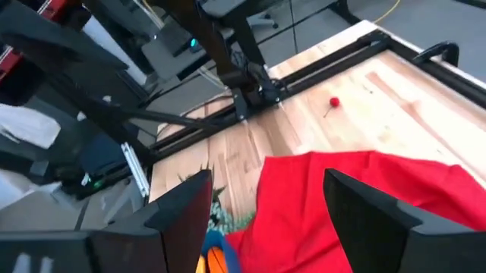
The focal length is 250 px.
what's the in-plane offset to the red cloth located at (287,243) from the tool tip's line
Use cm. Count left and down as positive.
[-5.6, 25.9]
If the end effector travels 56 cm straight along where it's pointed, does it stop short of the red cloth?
No.
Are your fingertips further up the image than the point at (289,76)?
No.
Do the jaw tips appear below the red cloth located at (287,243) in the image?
No.
